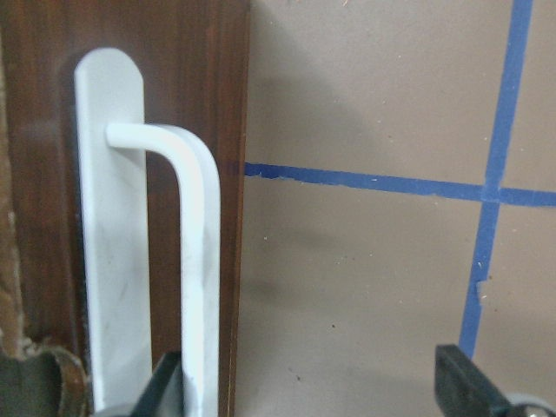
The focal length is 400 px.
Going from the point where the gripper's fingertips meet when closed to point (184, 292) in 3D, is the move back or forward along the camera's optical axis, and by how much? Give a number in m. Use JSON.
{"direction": "back", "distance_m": 0.033}

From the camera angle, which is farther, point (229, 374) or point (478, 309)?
point (229, 374)

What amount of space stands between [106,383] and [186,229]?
0.062m

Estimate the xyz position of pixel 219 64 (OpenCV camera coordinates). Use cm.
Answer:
(-3.3, -8.0, 22.3)

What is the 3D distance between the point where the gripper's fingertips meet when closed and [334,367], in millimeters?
143

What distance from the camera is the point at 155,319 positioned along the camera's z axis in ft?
0.547

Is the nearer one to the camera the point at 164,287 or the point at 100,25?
the point at 100,25

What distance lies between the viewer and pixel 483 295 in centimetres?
25.1

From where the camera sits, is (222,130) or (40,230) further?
(222,130)

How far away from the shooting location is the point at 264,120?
274 millimetres

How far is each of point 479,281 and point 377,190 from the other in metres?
0.084

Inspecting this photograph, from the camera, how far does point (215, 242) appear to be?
5.12 inches

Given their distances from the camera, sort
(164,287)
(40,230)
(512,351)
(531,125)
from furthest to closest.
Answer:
1. (512,351)
2. (531,125)
3. (164,287)
4. (40,230)

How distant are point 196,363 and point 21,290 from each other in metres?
0.056

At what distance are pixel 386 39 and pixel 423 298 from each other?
0.538ft

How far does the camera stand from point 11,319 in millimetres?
112

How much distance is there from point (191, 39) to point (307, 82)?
3.69 inches

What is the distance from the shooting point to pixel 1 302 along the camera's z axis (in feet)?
0.364

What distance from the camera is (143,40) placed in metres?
0.152

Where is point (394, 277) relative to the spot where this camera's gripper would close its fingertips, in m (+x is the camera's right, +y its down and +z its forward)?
(0.064, -0.013, 0.105)

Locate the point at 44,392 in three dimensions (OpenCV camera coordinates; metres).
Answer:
(-0.074, 0.057, 0.126)

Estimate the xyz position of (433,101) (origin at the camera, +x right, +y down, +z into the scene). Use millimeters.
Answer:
(92, -65, 241)

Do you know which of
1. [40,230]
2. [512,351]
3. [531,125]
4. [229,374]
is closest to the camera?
[40,230]

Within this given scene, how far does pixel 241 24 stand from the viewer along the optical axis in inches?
9.75

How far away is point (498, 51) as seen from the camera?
226 millimetres

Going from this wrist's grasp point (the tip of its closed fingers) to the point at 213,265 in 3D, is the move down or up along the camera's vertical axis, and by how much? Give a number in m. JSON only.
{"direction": "up", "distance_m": 0.040}

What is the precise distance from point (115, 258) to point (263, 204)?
0.154 metres
